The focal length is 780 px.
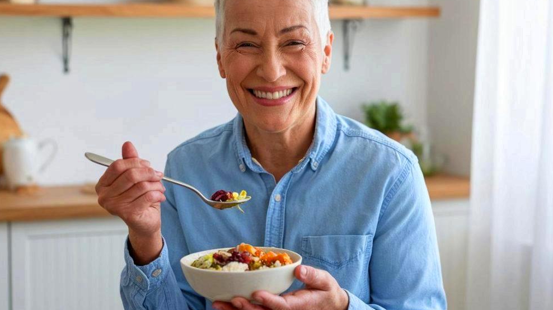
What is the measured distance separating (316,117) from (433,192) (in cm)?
145

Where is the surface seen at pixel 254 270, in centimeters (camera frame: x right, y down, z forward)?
(-3, 18, 119)

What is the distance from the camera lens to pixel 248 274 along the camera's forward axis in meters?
1.17

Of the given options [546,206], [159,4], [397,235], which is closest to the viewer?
[397,235]

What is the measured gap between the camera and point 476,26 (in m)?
3.21

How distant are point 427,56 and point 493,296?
4.21 feet

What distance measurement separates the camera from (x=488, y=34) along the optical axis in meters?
2.75

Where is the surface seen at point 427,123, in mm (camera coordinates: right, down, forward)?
(695, -145, 3581)

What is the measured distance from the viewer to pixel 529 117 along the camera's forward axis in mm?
2578

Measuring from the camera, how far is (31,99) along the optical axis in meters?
3.06

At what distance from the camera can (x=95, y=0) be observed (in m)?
3.11

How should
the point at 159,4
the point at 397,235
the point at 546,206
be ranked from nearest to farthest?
the point at 397,235 → the point at 546,206 → the point at 159,4

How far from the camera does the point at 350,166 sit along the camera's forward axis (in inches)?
62.0

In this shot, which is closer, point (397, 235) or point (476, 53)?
point (397, 235)

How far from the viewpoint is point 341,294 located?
4.20 feet

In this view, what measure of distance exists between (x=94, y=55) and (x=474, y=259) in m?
1.67

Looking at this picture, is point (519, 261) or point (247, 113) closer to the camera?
point (247, 113)

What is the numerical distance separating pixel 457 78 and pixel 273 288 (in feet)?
7.70

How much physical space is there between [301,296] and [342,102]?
7.61ft

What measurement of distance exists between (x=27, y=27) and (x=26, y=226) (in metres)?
0.86

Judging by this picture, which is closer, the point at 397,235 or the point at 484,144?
the point at 397,235

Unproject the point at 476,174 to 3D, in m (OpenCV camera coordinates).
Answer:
(0.71, 0.07, 2.80)

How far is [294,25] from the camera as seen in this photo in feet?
4.73
